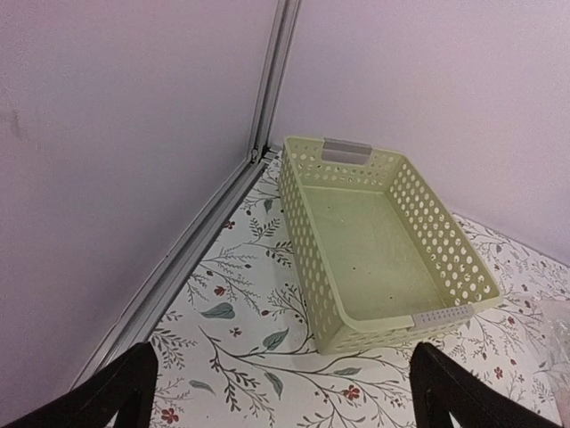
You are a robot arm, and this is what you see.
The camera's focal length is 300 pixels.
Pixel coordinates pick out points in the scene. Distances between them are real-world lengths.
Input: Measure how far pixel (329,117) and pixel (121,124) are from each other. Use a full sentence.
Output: The estimated distance from pixel (121,124) to pixel (329,117) is 40.0 centimeters.
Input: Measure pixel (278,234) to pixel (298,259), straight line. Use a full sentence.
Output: The actual distance between pixel (278,234) and pixel (298,259) is close to 6.3 centimeters.
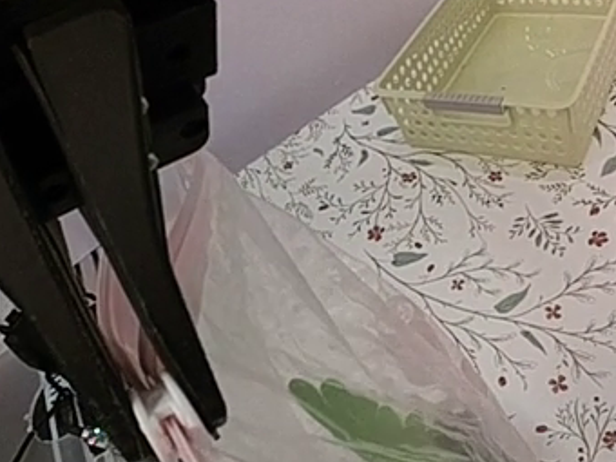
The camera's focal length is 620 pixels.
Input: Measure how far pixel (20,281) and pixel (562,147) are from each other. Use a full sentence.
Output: The estimated distance from pixel (562,147) to pixel (20,281) is 51.0 centimeters.
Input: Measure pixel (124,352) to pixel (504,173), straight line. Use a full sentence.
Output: The actual distance between pixel (124,352) and pixel (504,173) is close to 51.2 centimeters.
